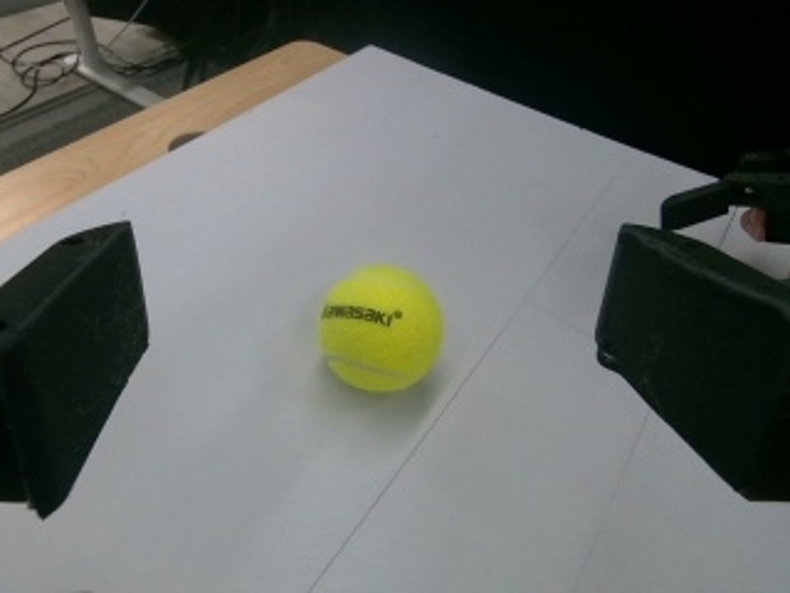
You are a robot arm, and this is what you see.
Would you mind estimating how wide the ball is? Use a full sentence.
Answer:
The real-world width of the ball is close to 6.3 centimeters.
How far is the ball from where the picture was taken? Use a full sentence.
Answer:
The depth of the ball is 25.8 centimeters.
